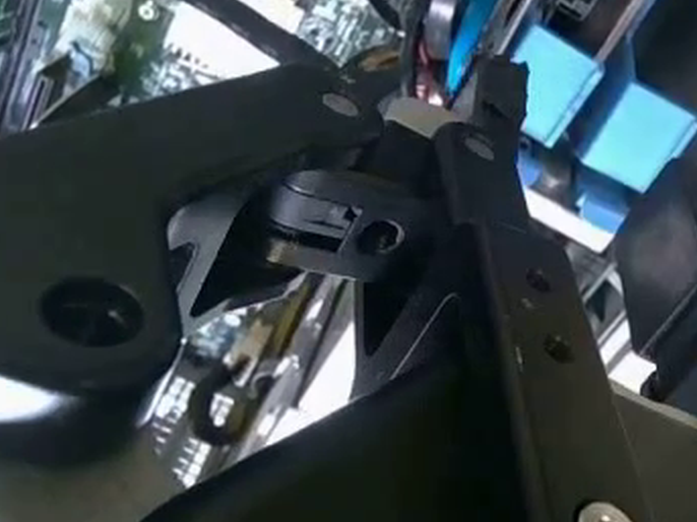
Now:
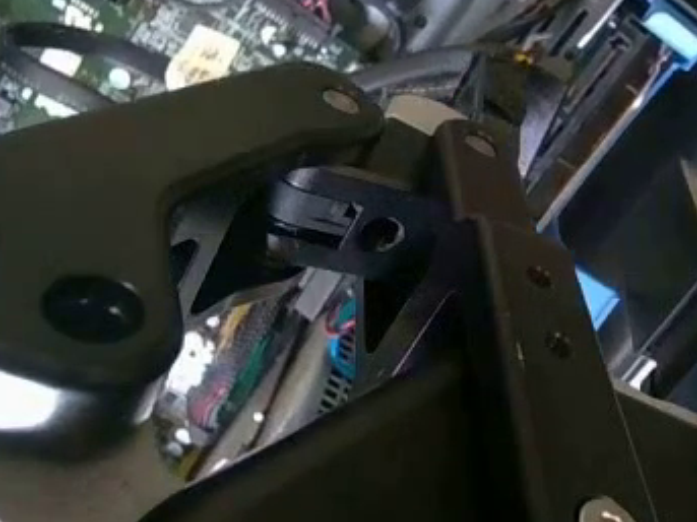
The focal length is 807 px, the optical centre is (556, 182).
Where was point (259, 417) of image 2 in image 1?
hidden
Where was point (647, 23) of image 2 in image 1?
out of view
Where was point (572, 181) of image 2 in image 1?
out of view
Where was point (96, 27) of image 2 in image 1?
out of view
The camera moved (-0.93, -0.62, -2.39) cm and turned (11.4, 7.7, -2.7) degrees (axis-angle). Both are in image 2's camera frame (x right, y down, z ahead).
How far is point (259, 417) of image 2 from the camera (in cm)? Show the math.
Match in image 1: hidden, so can't triangulate
Estimated depth: about 30.7 cm
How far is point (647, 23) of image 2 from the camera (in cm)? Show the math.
Match in image 1: out of view, so can't triangulate
Estimated depth: about 20.5 cm
